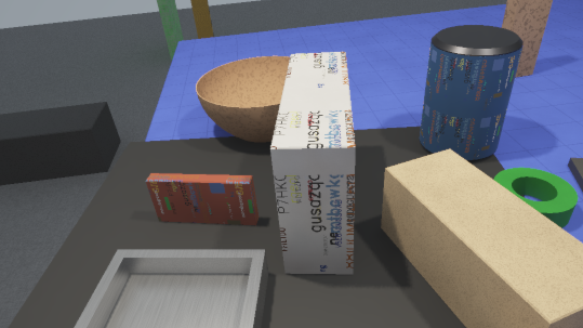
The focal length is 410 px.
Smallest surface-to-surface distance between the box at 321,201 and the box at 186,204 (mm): 28 millimeters
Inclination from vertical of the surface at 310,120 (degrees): 90 degrees
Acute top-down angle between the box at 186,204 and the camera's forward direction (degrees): 79 degrees
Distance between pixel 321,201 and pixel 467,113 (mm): 185 millimeters
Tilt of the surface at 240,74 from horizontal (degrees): 75 degrees
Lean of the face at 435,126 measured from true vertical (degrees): 0 degrees
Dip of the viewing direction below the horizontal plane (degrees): 34 degrees
